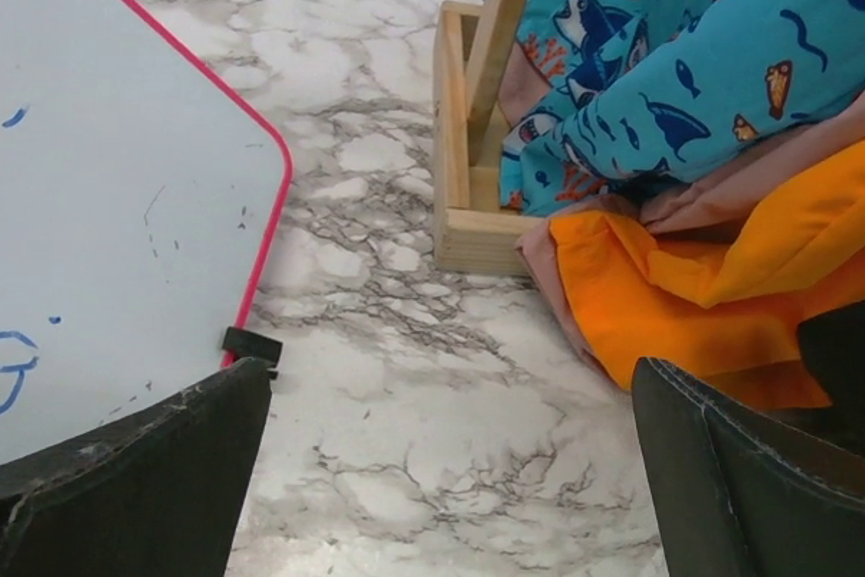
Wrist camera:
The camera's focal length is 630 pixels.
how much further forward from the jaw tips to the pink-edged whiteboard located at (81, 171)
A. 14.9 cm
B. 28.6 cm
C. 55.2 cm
A.
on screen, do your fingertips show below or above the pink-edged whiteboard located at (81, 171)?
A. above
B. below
B.
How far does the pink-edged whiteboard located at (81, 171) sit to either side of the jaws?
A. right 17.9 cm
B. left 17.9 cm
B.
